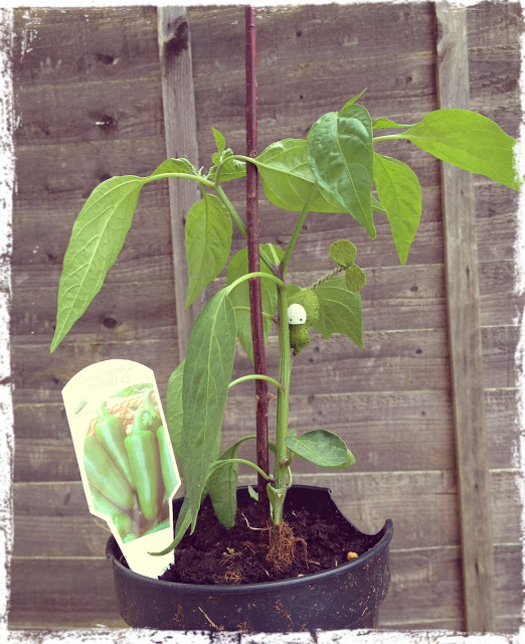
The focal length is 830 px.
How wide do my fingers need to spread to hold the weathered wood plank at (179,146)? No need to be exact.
approx. 4 cm

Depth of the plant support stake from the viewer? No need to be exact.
approx. 51 cm

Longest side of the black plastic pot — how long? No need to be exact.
approx. 16 cm

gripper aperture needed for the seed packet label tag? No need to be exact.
approx. 6 cm

